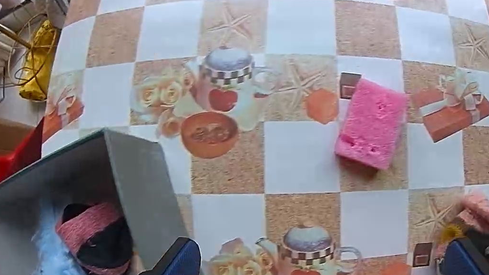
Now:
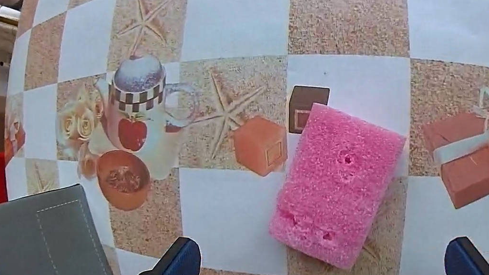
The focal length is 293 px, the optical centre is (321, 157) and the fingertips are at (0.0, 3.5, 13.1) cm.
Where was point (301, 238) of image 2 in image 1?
[358, 151]
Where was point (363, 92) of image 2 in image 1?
[378, 77]
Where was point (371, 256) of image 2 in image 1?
[390, 172]
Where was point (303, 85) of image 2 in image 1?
[346, 72]
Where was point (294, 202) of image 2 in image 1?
[353, 130]
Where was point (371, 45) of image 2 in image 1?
[381, 52]
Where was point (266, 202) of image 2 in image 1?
[328, 140]
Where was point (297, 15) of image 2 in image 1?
[340, 33]
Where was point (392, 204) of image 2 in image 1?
[399, 139]
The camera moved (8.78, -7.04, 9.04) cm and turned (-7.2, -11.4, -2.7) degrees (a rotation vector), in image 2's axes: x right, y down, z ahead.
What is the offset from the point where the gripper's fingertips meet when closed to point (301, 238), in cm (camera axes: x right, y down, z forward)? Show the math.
In image 1: (358, 151)
Lens distortion: small
Corrected for the turn = (358, 151) rotated by (7.2, 11.4, 2.7) degrees = (422, 116)
Shift in y = 116 - 238 = -122 px
Pixels from centre = 116 - 157 = -41 px
Depth = (focal length * move down - pixels from centre * move ahead) / shift = (293 * (-7.04) - (-41) * 9.04) / (-122) = (-2062.72 - (-370.64)) / (-122) = -1692.08 / (-122) = 13.9 cm
Right of the camera = (x - centre x) * depth / focal length = (301 - 321) * 13.9 / 293 = -0.9 cm
Down from the camera = (y - centre y) * depth / focal length = (238 - 157) * 13.9 / 293 = 3.8 cm
Offset = (right, down, depth) - fingertips = (-0.9, 3.8, 13.9) - (0.0, 3.5, 13.1) = (-0.9, 0.3, 0.8) cm
If I closed now, would that point be between the fingertips? maybe
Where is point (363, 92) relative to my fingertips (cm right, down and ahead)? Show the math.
In image 1: (378, 77)
Lens distortion: small
Corrected for the turn = (378, 77) rotated by (7.2, 11.4, 2.7) degrees = (451, 34)
Shift in x = 451 - 363 = 88 px
Pixels from centre = 451 - 321 = 130 px
Depth = (focal length * move right - pixels from centre * move ahead) / shift = (293 * 8.78 - 130 * 9.04) / 88 = (2572.54 - 1175.2) / 88 = 1397.34 / 88 = 15.9 cm
Right of the camera = (x - centre x) * depth / focal length = (363 - 321) * 15.9 / 293 = 2.3 cm
Down from the camera = (y - centre y) * depth / focal length = (92 - 157) * 15.9 / 293 = -3.5 cm
Offset = (right, down, depth) - fingertips = (2.3, -3.5, 15.9) - (0.0, 3.5, 13.1) = (2.3, -7.0, 2.8) cm
If I closed now, would that point be between the fingertips? no
